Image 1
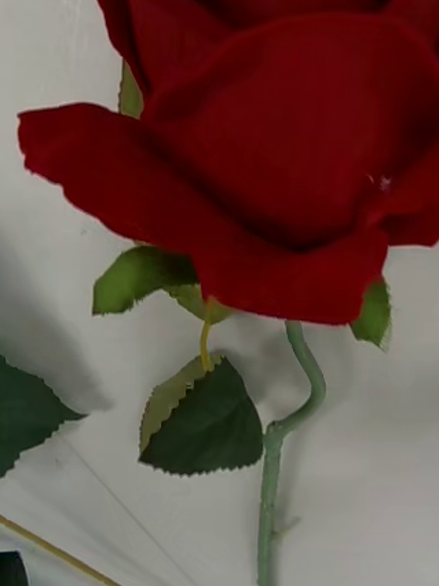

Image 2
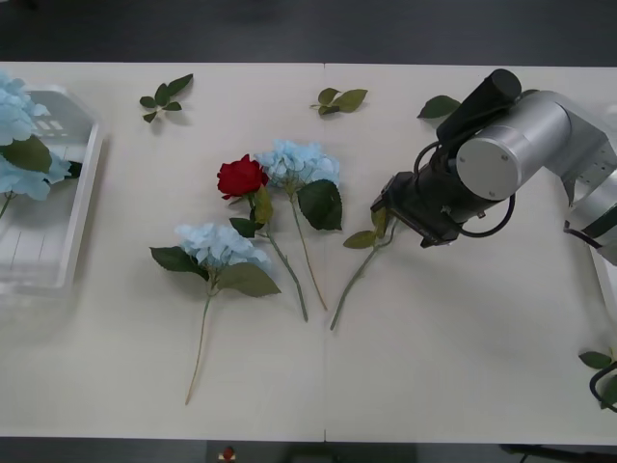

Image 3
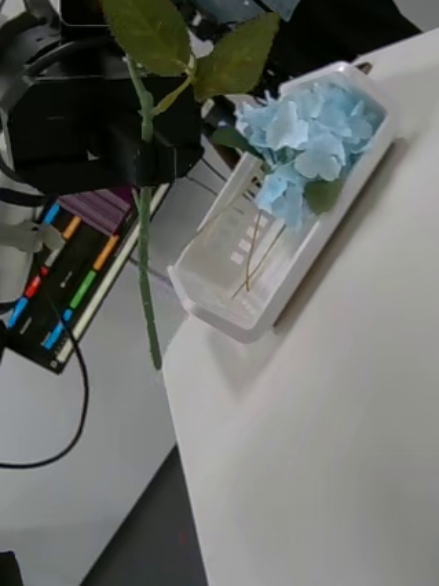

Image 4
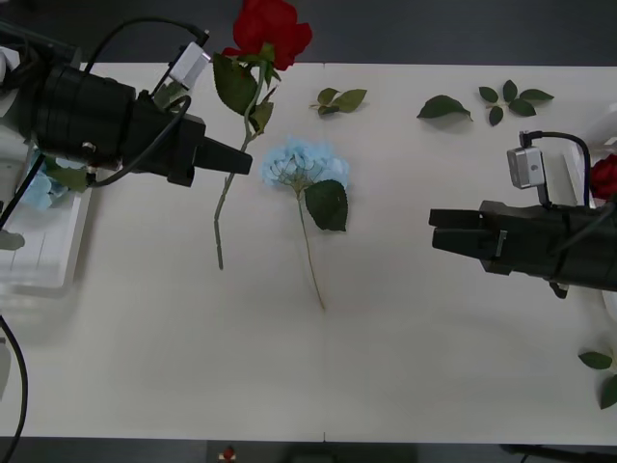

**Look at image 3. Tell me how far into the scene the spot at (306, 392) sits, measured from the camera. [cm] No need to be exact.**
58

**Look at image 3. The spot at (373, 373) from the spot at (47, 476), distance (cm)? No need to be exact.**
268

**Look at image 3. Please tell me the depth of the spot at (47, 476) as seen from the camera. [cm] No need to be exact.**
281

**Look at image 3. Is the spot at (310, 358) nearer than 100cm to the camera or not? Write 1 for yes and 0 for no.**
1

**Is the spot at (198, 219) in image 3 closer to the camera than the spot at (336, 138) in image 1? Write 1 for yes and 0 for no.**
0

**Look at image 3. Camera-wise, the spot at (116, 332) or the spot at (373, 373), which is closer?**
spot at (373, 373)

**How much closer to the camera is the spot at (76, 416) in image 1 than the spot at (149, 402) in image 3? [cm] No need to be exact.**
254

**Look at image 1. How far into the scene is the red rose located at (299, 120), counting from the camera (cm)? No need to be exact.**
7

